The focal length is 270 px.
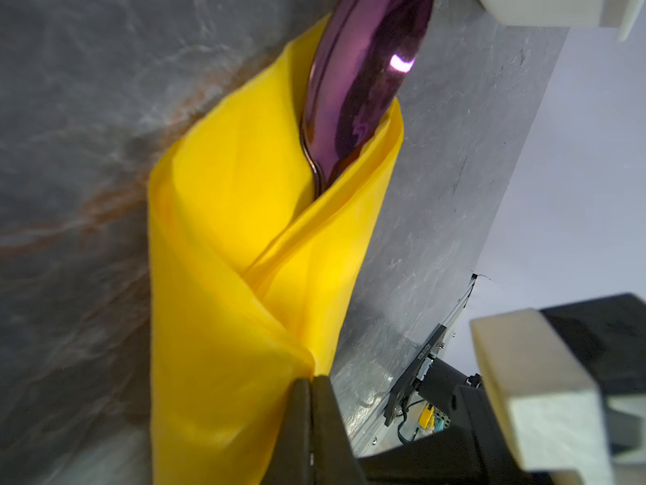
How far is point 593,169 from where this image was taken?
0.49 meters

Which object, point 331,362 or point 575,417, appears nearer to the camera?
point 575,417

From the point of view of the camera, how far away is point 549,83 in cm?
47.5

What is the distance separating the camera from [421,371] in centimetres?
42.3

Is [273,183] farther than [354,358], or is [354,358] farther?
[354,358]

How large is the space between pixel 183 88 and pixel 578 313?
0.12 metres

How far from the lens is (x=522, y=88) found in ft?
1.06

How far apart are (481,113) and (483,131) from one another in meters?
0.03

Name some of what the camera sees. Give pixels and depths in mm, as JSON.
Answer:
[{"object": "spoon", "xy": [357, 92], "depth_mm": 77}]

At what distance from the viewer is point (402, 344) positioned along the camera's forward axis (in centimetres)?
31.2

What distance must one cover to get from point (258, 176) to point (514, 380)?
0.286ft

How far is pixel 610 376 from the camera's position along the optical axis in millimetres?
69

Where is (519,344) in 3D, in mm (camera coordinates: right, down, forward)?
(58, 28, 85)

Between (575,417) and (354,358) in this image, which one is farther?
(354,358)

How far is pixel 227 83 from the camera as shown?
6.4 centimetres

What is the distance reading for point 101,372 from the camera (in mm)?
66

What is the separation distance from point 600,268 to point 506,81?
468mm

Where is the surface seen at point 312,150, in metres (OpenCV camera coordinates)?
(-0.003, -0.027, 0.085)
